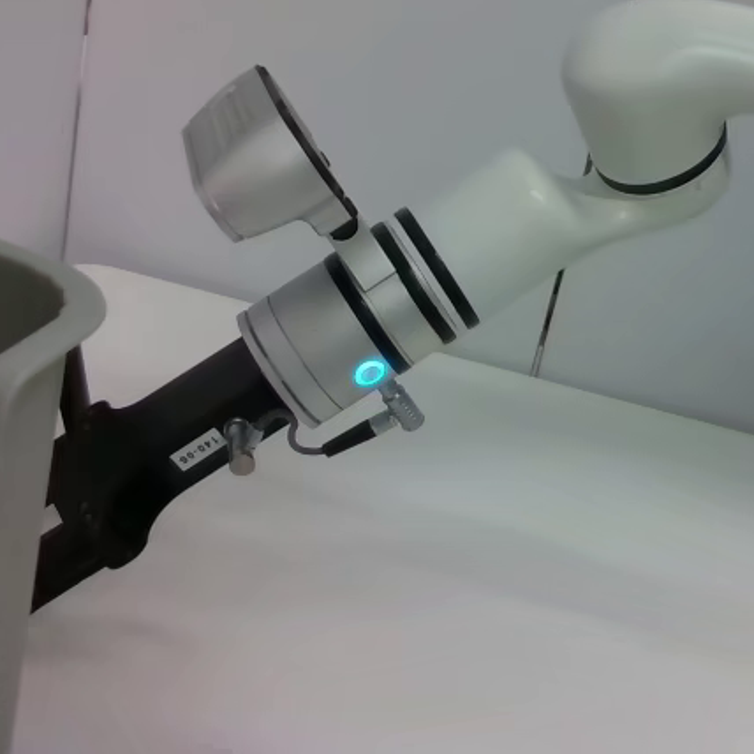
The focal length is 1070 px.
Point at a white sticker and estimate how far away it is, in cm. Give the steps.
Position in the image: (210, 441)
Opposite edges: (174, 463), (221, 436)
Span in the image = √((221 - 174)² + (463 - 436)²) = 54 px
Physical span ≈ 2.1 cm
Distance from the camera = focal length · physical span / span in the image = 1070 · 2.1 / 54 = 41.6 cm
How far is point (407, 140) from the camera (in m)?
0.79
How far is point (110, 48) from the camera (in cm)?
79.1
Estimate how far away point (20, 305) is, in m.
0.28
